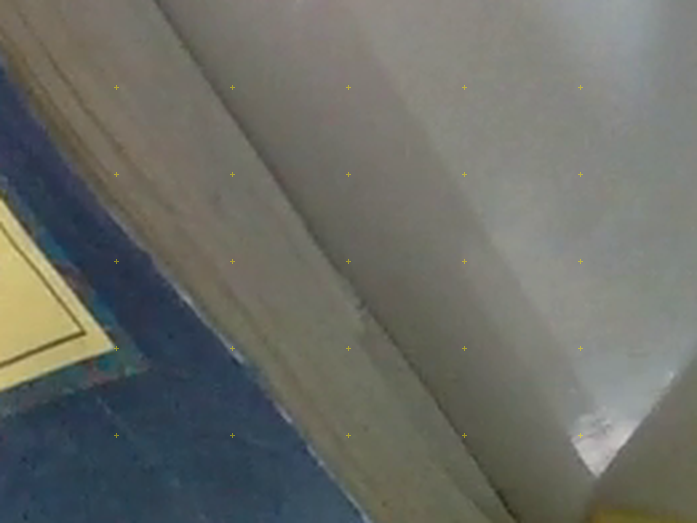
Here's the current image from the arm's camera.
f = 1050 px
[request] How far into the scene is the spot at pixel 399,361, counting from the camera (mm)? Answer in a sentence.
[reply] In this image, the depth of the spot at pixel 399,361 is roughly 90 millimetres.
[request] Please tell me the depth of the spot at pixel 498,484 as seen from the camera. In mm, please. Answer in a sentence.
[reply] The picture puts the spot at pixel 498,484 at a depth of 97 millimetres.
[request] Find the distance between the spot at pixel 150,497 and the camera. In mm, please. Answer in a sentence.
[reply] From where the picture was taken, the spot at pixel 150,497 is about 94 millimetres away.
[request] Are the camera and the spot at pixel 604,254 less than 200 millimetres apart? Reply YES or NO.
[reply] YES
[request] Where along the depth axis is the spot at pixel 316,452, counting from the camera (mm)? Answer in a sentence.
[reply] From the lens, the spot at pixel 316,452 is about 82 millimetres away.
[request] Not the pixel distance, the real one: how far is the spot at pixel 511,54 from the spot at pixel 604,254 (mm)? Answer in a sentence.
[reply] The straight-line distance between the spot at pixel 511,54 and the spot at pixel 604,254 is 17 millimetres.
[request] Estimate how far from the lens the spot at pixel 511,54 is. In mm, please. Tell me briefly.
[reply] The spot at pixel 511,54 sits 75 millimetres from the camera.
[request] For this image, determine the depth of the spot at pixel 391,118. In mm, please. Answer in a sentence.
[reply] The estimated depth of the spot at pixel 391,118 from the camera is 81 millimetres.
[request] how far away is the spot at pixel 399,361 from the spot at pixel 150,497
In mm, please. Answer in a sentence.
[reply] distance from the spot at pixel 150,497 to the spot at pixel 399,361 is roughly 26 millimetres
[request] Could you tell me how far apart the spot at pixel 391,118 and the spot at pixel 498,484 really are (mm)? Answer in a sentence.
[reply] The actual distance between the spot at pixel 391,118 and the spot at pixel 498,484 is close to 36 millimetres.
